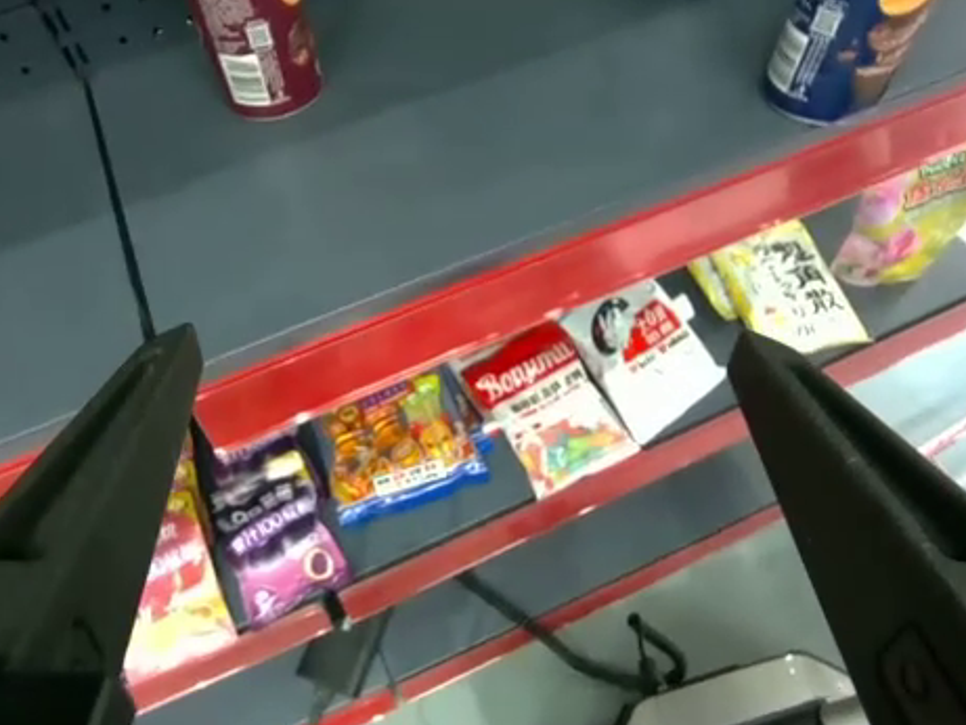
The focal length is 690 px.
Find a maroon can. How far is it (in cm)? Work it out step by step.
Location: (258, 38)
Edge pixels: (215, 62), (311, 33)
Apparent span = sqrt((311 - 215)**2 + (62 - 33)**2) = 100 px
Physical span ~ 6.0 cm
Distance from the camera = focal length * physical span / apparent span = 690 * 6.0 / 100 = 41.4 cm
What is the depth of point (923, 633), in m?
0.078
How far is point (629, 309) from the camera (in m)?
0.781
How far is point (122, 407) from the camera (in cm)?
10.2
